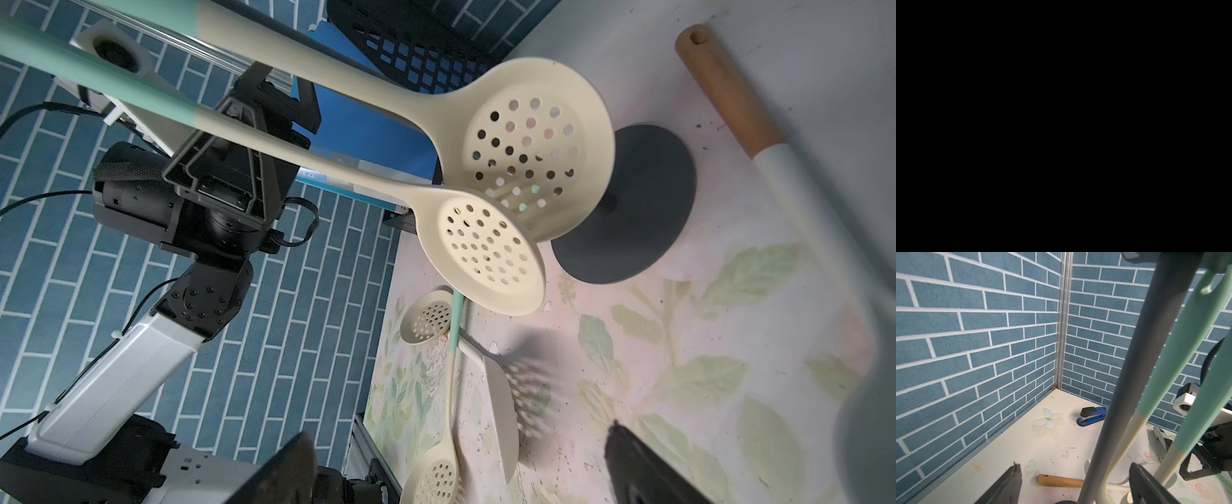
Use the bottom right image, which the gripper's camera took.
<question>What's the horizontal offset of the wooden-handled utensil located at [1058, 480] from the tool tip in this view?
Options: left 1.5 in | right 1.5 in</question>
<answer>left 1.5 in</answer>
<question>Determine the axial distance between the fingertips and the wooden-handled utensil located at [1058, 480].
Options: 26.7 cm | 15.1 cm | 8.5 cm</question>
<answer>15.1 cm</answer>
